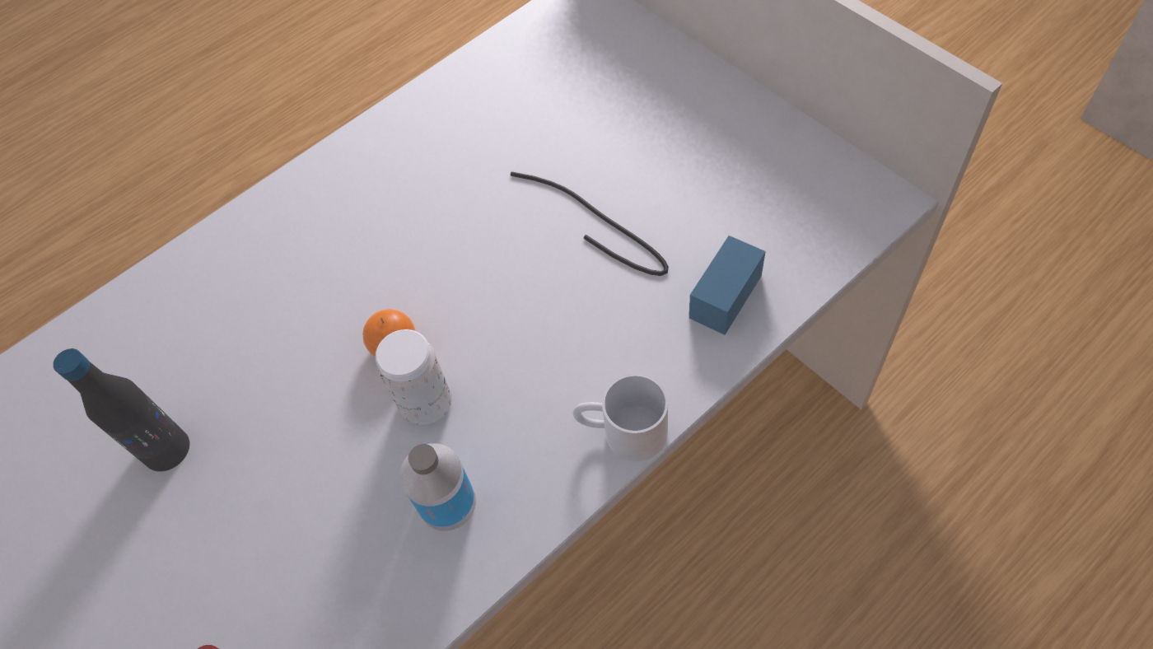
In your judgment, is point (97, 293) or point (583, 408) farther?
point (97, 293)

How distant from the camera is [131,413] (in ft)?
3.471

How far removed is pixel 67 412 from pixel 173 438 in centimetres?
19.1

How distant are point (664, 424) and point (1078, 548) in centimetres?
101.3

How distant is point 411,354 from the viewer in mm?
1075

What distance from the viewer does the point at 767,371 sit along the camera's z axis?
1.884 meters

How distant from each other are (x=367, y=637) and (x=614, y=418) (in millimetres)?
379

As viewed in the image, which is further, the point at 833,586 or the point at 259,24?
the point at 259,24

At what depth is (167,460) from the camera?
1152 mm

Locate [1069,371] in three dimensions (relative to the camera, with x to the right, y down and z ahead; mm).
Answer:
(962, 92, 1833)

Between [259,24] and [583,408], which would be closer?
[583,408]

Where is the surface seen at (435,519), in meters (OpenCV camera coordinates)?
(-0.160, 0.221, 1.065)

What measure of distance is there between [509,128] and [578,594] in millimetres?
829

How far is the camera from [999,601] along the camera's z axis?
1.621 metres

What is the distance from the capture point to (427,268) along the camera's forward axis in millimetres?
1297

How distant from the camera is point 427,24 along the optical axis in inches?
98.02

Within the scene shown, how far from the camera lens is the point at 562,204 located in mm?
1336
